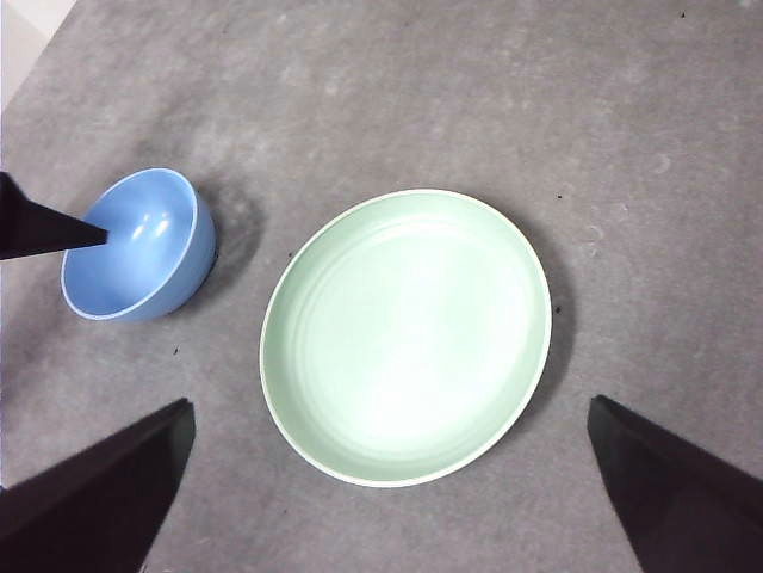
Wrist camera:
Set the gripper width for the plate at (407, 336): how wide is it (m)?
0.191 m.
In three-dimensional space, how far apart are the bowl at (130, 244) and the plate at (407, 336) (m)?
0.284 m.
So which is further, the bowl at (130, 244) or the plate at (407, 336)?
The bowl.
